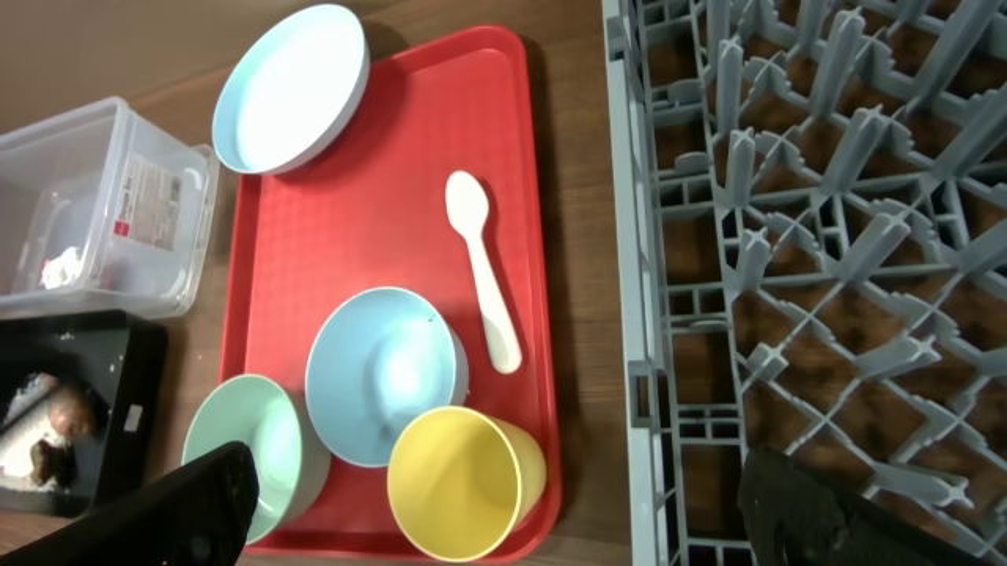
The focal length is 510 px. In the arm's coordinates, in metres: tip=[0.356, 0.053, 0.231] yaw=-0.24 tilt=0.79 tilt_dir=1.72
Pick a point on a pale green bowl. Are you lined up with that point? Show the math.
Pale green bowl: pixel (254, 414)
Going straight down, the gripper lands at: (640, 445)
Error right in the picture ~ -0.298 m
Error up in the picture ~ 0.019 m
Picture right, in the arm's axes = (cos(yaw), sin(yaw)) = (cos(-0.24), sin(-0.24)) = (0.971, -0.238)
Picture up, in the arm's axes = (-sin(yaw), cos(yaw)) = (0.238, 0.971)
Move = error right * picture right + error up * picture up = -0.298 * (0.971, -0.238) + 0.019 * (0.238, 0.971) = (-0.285, 0.089) m
New position = tip + move = (0.356, 0.053) + (-0.285, 0.089) = (0.071, 0.142) m
Length of the move = sqrt((-0.285)**2 + 0.089**2) = 0.299 m
Lined up (within 0.02 m)? 0.299 >= 0.02, so no
